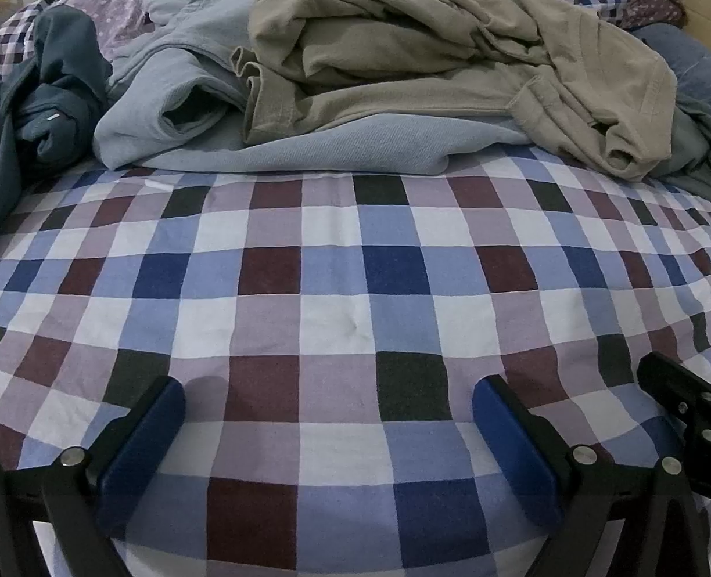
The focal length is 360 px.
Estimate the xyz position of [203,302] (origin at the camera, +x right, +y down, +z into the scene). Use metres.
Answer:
(-0.057, 0.005, 0.125)

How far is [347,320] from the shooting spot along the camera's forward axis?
0.120 meters

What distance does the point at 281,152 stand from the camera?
0.167m

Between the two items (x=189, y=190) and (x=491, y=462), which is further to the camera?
(x=189, y=190)

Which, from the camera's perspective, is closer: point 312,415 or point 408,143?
point 312,415

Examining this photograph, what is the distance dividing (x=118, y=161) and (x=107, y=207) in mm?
46

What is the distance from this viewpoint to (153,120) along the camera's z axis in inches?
5.44

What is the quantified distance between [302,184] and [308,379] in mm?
101

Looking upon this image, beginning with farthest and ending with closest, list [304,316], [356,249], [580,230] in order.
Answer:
1. [580,230]
2. [356,249]
3. [304,316]

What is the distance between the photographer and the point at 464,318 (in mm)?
125

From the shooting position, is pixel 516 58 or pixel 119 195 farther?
pixel 516 58

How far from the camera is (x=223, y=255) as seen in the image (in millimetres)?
139

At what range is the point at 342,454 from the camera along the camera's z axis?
3.56 inches

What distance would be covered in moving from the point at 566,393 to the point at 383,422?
6.9cm

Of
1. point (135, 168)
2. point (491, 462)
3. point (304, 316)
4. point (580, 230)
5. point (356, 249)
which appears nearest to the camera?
point (491, 462)

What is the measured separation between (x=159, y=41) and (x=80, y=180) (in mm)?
114

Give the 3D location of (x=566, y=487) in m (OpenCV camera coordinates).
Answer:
(0.048, 0.044, 0.060)

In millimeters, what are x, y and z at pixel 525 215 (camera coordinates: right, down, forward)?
(87, -36, 164)

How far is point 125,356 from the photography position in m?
0.109

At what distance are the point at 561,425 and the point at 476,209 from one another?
0.105m

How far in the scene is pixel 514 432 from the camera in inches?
3.20

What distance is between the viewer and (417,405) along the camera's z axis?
0.102 m
